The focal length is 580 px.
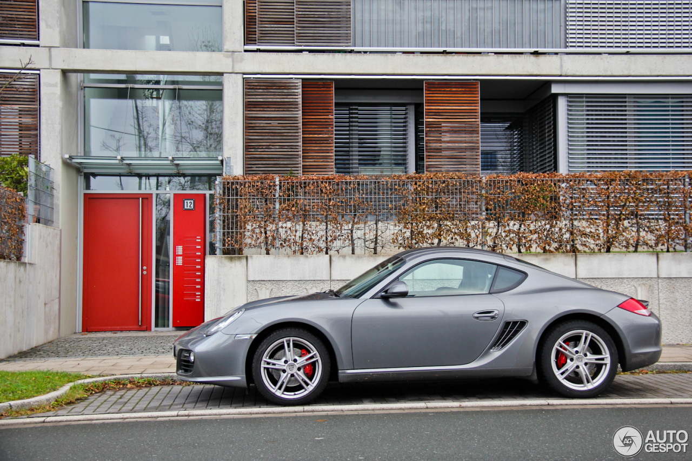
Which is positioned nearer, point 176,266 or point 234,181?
point 234,181

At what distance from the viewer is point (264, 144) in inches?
452

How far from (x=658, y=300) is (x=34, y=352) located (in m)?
9.86

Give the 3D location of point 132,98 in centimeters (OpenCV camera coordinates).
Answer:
(-446, -276, 1204)

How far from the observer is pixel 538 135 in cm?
1288

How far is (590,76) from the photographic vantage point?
38.8ft

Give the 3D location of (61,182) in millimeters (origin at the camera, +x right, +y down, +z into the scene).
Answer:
(-5324, -900, 10766)

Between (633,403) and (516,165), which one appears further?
(516,165)

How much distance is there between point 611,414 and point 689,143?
370 inches

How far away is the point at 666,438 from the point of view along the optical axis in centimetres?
429

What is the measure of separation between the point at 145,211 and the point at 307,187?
408 centimetres

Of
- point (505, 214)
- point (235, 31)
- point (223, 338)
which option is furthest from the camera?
point (235, 31)

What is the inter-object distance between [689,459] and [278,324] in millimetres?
3343

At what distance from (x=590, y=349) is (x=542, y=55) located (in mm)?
8114

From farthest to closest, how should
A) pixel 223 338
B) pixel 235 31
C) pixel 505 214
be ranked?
pixel 235 31 > pixel 505 214 > pixel 223 338

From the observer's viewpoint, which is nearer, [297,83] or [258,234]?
[258,234]

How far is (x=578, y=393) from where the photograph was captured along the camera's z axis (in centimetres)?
540

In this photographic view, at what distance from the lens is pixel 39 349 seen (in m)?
9.30

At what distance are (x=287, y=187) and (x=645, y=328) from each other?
587cm

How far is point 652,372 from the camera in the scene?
7012mm

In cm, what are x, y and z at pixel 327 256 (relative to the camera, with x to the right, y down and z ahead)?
(-30, 43, 930)

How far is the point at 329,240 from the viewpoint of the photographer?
31.3 ft

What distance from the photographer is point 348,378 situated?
5.27 meters
